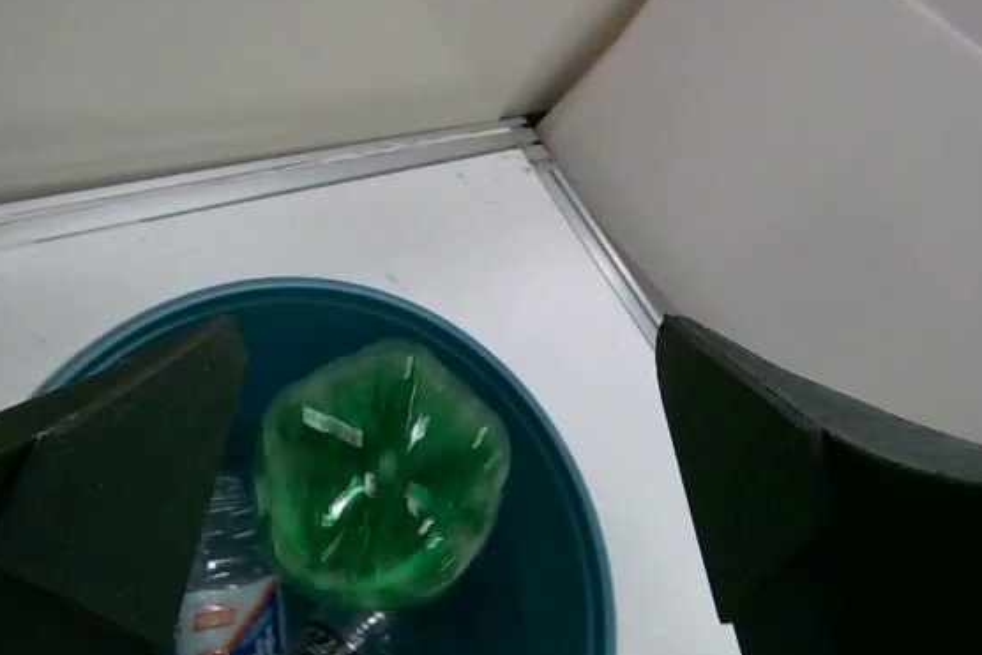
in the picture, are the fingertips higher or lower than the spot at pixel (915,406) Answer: The fingertips are higher in the picture.
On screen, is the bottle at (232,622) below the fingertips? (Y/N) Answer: Y.
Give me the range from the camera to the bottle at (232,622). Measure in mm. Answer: 379 millimetres or so.
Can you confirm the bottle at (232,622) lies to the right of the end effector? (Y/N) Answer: N.
